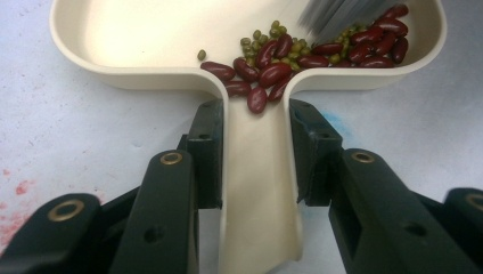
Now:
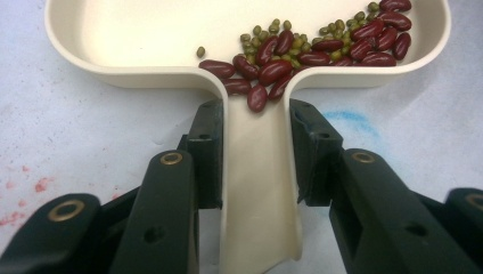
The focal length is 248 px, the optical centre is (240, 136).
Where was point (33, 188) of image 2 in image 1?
[14, 191]
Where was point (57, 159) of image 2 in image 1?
[38, 162]
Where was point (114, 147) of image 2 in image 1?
[94, 150]
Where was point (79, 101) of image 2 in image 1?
[60, 105]
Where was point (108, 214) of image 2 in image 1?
on the gripper
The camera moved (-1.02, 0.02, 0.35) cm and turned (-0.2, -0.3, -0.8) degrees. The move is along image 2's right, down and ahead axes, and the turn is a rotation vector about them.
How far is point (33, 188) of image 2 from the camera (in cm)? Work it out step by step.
In image 1: (14, 191)
Lens distortion: small
With the camera's turn undone = (14, 191) rotated by (0.2, 0.3, 0.8) degrees = (16, 187)
Shift in x = 16 - 33 = -17 px
Pixels from centre = 16 - 240 = -224 px
Depth = (focal length * move right - pixels from centre * move ahead) / shift = (248 * (-1.02) - (-224) * 0.35) / (-17) = (-252.96 - (-78.4)) / (-17) = -174.56 / (-17) = 10.3 cm
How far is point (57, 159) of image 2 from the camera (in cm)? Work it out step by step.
In image 1: (38, 162)
Lens distortion: small
With the camera's turn undone = (38, 162) rotated by (0.2, 0.3, 0.8) degrees = (40, 158)
Shift in x = 40 - 57 = -17 px
Pixels from centre = 40 - 240 = -200 px
Depth = (focal length * move right - pixels from centre * move ahead) / shift = (248 * (-1.02) - (-200) * 0.35) / (-17) = (-252.96 - (-70)) / (-17) = -182.96 / (-17) = 10.8 cm
